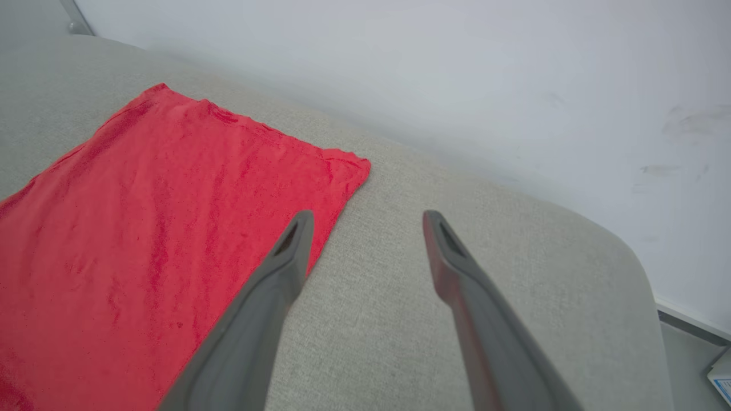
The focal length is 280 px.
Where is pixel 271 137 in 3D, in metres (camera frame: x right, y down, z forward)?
(-0.125, -0.089, 0.378)

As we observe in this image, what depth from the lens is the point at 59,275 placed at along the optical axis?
24.3 centimetres

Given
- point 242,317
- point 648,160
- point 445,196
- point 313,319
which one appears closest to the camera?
point 242,317

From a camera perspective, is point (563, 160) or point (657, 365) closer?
point (657, 365)

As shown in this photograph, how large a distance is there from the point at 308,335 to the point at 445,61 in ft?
1.44

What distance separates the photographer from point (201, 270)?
25.9cm

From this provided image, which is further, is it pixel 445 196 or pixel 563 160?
pixel 563 160

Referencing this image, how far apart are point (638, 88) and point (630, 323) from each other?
0.31 meters

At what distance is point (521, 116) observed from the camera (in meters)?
0.46

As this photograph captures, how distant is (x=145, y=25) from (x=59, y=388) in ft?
2.68

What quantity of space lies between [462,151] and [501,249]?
28.5cm

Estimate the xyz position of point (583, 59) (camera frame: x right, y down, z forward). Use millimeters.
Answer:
(299, -195, 368)

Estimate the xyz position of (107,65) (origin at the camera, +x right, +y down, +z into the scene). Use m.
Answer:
(-0.427, -0.228, 0.445)

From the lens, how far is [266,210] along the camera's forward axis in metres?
0.30

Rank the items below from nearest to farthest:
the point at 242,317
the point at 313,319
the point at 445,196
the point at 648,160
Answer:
1. the point at 242,317
2. the point at 313,319
3. the point at 445,196
4. the point at 648,160

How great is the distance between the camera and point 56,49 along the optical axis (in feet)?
1.53

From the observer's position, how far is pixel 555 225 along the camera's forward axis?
14.28 inches

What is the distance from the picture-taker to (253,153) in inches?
13.96

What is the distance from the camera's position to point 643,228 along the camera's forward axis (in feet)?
1.65

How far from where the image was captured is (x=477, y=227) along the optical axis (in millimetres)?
335

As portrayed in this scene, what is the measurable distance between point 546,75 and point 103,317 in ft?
1.94

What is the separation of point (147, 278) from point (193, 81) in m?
0.34

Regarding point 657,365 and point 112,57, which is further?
point 112,57
